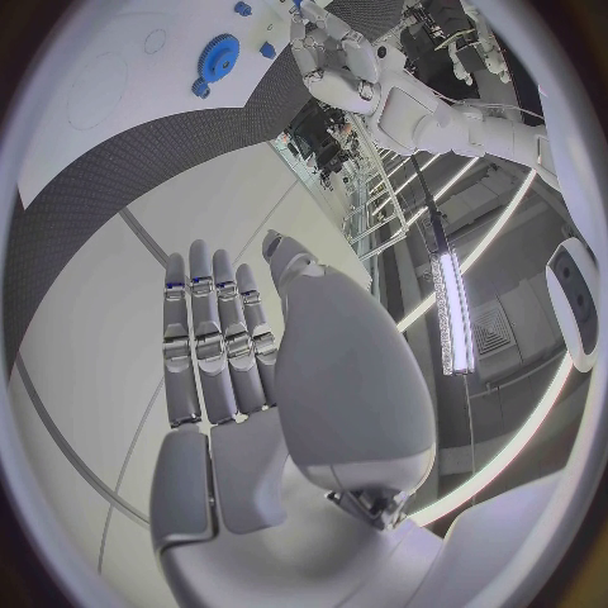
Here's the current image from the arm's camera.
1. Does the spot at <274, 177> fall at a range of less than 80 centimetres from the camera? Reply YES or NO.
NO
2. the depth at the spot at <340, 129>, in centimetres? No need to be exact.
approx. 147 centimetres
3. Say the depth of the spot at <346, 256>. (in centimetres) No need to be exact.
approx. 144 centimetres
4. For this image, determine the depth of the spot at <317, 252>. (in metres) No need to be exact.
approx. 1.36 metres
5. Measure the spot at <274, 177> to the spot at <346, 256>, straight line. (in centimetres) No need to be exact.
approx. 82 centimetres
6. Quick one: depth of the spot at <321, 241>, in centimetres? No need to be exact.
approx. 137 centimetres
